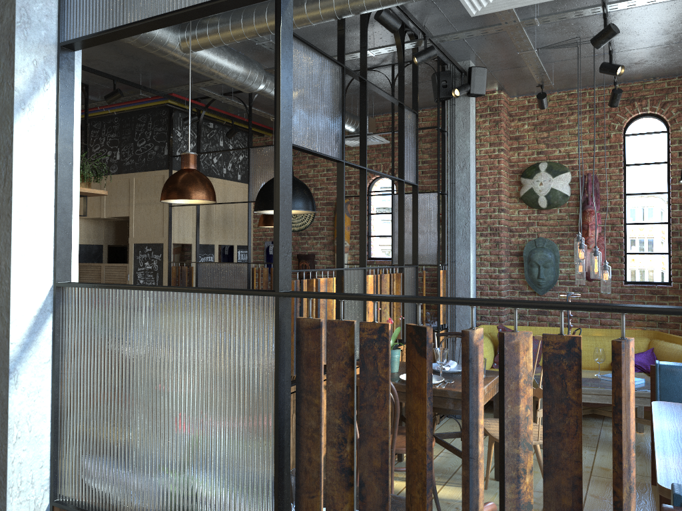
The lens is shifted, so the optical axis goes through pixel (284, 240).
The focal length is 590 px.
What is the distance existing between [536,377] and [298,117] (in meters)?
3.16

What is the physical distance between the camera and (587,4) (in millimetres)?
4237

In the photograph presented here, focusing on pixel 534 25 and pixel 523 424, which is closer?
pixel 523 424

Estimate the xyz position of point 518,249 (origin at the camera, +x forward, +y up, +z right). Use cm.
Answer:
(661, -10, 263)

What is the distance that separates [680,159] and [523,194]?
148 centimetres

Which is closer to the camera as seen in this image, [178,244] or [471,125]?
[471,125]

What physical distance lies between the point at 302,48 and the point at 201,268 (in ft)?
12.8

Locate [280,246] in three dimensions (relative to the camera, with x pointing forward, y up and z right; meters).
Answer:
(1.24, -0.01, -0.01)

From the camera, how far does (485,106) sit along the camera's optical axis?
21.3 feet

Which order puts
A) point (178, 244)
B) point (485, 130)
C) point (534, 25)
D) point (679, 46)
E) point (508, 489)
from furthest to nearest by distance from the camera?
point (178, 244)
point (485, 130)
point (679, 46)
point (534, 25)
point (508, 489)

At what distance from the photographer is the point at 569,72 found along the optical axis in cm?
580

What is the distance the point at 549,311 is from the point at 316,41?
3886 millimetres

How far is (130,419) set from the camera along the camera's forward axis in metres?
1.47

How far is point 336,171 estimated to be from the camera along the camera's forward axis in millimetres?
7828

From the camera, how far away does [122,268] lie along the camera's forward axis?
7.36 meters

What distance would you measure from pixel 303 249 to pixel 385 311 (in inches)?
152

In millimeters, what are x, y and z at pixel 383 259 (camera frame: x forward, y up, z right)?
(7519, -249, 1265)

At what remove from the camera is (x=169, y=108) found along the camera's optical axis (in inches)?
277

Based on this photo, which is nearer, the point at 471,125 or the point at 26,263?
the point at 26,263

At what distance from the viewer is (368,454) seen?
114cm

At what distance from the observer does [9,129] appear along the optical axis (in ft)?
5.00

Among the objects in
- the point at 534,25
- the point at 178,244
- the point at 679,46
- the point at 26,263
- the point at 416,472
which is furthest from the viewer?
the point at 178,244

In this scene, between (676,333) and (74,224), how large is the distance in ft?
20.3
